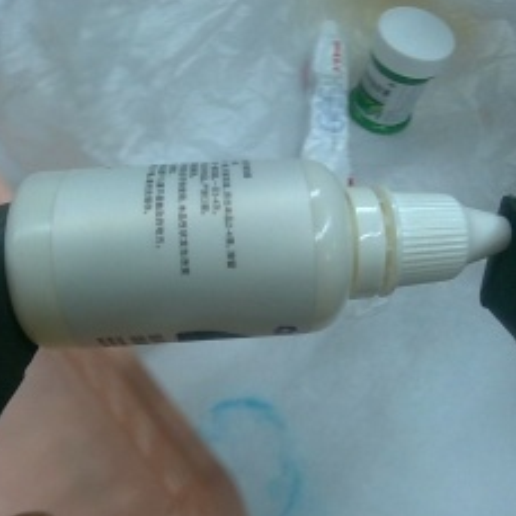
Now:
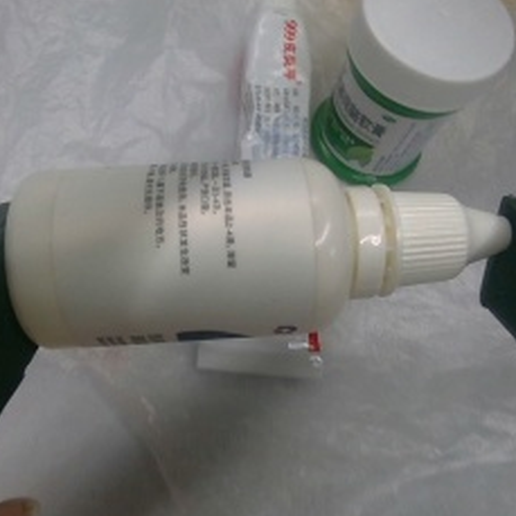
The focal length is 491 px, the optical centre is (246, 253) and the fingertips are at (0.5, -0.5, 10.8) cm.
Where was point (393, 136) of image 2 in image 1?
[394, 97]
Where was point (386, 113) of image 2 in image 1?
[390, 81]
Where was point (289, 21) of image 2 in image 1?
[336, 41]
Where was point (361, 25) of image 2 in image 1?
[378, 37]
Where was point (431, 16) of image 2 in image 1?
[413, 31]
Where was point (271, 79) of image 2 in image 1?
[326, 71]
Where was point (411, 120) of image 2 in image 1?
[403, 85]
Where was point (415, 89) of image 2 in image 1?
[405, 64]
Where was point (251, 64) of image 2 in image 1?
[314, 63]
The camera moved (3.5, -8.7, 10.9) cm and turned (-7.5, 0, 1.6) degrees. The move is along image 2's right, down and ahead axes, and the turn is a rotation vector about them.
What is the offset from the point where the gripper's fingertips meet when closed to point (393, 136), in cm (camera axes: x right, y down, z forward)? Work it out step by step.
Match in image 1: (394, 97)
Lens distortion: small
With the camera's turn undone = (394, 97) rotated by (7.5, 0, -1.6) degrees = (396, 18)
Shift in y = 18 - 136 = -118 px
Pixels from centre = 18 - 253 = -235 px
Depth = (focal length × move down - pixels from centre × move ahead) / shift = (491 × (-8.7) - (-235) × 10.9) / (-118) = (-4271.7 - (-2561.5)) / (-118) = -1710.2 / (-118) = 14.5 cm
Right of the camera = (x - centre x) × depth / focal length = (393 - 246) × 14.5 / 491 = 4.3 cm
Down from the camera = (y - centre y) × depth / focal length = (136 - 253) × 14.5 / 491 = -3.5 cm
Offset = (right, down, depth) - fingertips = (4.3, -3.5, 14.5) - (0.5, -0.5, 10.8) = (3.8, -3.0, 3.7) cm
Between the fingers? no
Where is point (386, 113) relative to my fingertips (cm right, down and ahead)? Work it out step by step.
Match in image 1: (390, 81)
Lens distortion: small
With the camera's turn undone = (390, 81) rotated by (7.5, 0, -1.6) degrees = (392, 1)
Shift in y = 1 - 113 = -112 px
Pixels from centre = 1 - 253 = -252 px
Depth = (focal length × move down - pixels from centre × move ahead) / shift = (491 × (-8.7) - (-252) × 10.9) / (-112) = (-4271.7 - (-2746.8)) / (-112) = -1524.9 / (-112) = 13.6 cm
Right of the camera = (x - centre x) × depth / focal length = (386 - 246) × 13.6 / 491 = 3.9 cm
Down from the camera = (y - centre y) × depth / focal length = (113 - 253) × 13.6 / 491 = -3.9 cm
Offset = (right, down, depth) - fingertips = (3.9, -3.9, 13.6) - (0.5, -0.5, 10.8) = (3.4, -3.4, 2.8) cm
Between the fingers? no
